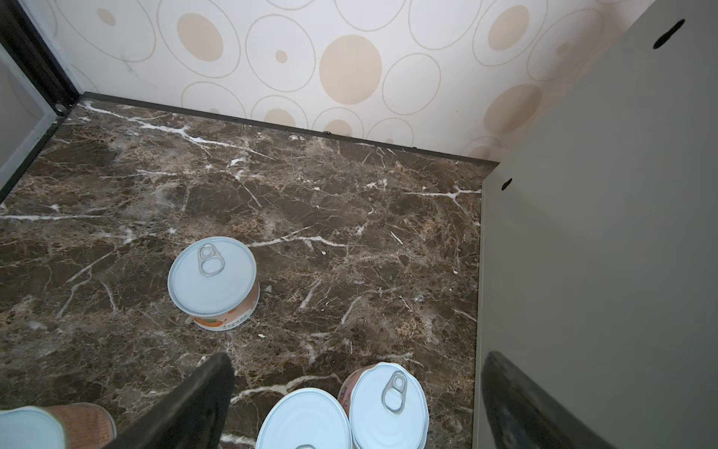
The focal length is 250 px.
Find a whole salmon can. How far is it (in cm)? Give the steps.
Pixel: (213, 286)
Opposite edges: (207, 238), (219, 330)
Size in the image = √((219 - 207)² + (330 - 238)²) = 93 px
Real size ≈ 8.9 cm
Depth = focal length × real size / size in the image = 250 × 8.9 / 93 = 23.9 cm
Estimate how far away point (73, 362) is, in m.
0.231
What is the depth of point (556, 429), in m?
0.061
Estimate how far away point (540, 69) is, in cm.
44.3
